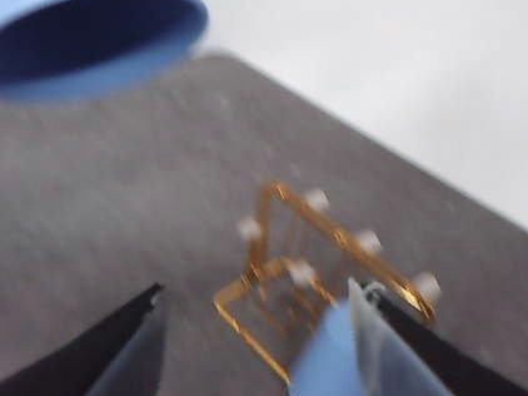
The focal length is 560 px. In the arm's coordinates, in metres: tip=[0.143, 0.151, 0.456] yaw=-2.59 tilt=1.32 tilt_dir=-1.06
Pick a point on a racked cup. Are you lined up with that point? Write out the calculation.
Racked cup: at (329, 372)
Spot straight below the gripper: below the image
Offset right in the image ≈ 0.112 m
Offset up in the image ≈ 0.218 m
Image right, in the arm's axes = (cos(yaw), sin(yaw)) = (cos(-2.59), sin(-2.59)) = (-0.852, -0.524)
Image up, in the arm's axes = (-sin(yaw), cos(yaw)) = (0.524, -0.852)
Move = offset right × image right + offset up × image up = 0.112 × (-0.852, -0.524) + 0.218 × (0.524, -0.852) = (0.019, -0.244) m
Goal = tip + move = (0.143, 0.151) + (0.019, -0.244) = (0.162, -0.093) m
Distance to move = √(0.019² + (-0.244)²) = 0.245 m
Lined up (within 0.02 m)? 0.245 ≥ 0.02, so no
